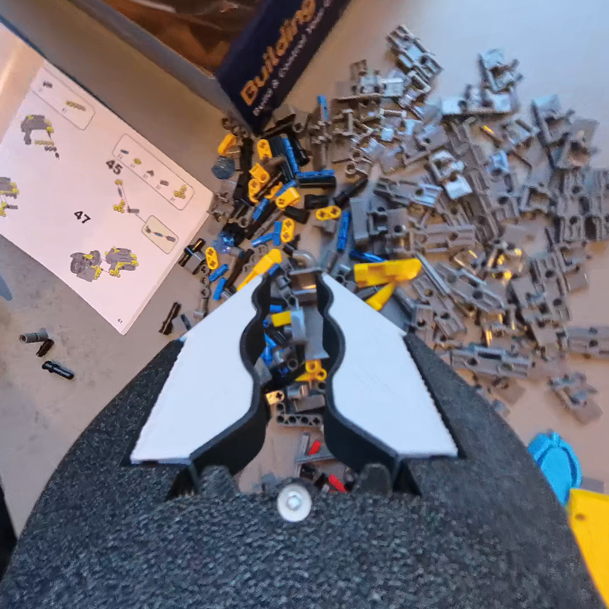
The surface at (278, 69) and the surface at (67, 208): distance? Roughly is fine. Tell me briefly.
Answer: Roughly 18 centimetres.
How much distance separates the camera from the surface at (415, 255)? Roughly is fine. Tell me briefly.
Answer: Roughly 19 centimetres.
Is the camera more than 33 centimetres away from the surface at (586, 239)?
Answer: no
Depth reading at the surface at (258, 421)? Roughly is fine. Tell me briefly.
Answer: Close to 7 centimetres.
